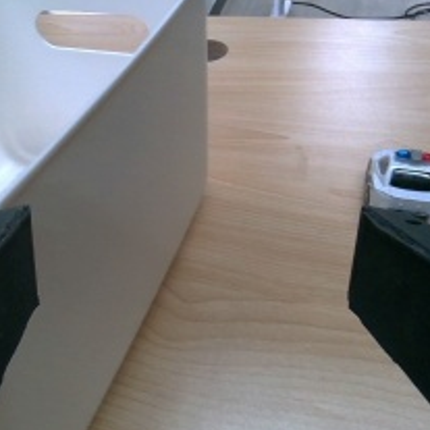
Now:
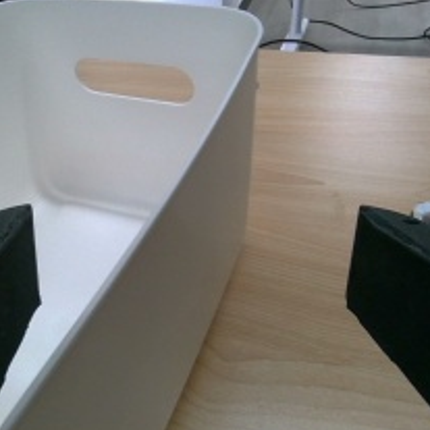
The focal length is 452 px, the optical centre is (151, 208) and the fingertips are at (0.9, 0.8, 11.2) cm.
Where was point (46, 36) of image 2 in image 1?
out of view
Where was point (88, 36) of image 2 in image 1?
out of view
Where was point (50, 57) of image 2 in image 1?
[11, 10]
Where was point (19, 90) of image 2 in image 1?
out of view
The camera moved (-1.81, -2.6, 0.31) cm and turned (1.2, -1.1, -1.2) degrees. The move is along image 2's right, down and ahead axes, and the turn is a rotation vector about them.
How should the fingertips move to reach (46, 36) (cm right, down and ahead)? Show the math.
In image 1: out of view, so can't triangulate
Estimated depth ≈ 29.7 cm
Right of the camera = (x − centre x) × depth / focal length = (46 − 151) × 29.7 / 452 = -6.9 cm
Down from the camera = (y − centre y) × depth / focal length = (36 − 208) × 29.7 / 452 = -11.3 cm
From the fingertips = (right, down, depth) − fingertips = (-6.9, -11.3, 29.7) − (0.9, 0.8, 11.2) = (-7.8, -12.1, 18.5) cm
Would the fingertips close on that exact spot? no
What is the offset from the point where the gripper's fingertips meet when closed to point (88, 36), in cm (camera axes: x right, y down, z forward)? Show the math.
In image 1: out of view, so can't triangulate
Estimated depth ≈ 28.3 cm
Right of the camera = (x − centre x) × depth / focal length = (88 − 151) × 28.3 / 452 = -3.9 cm
Down from the camera = (y − centre y) × depth / focal length = (36 − 208) × 28.3 / 452 = -10.8 cm
From the fingertips = (right, down, depth) − fingertips = (-3.9, -10.8, 28.3) − (0.9, 0.8, 11.2) = (-4.8, -11.6, 17.1) cm
Would the fingertips close on that exact spot? no
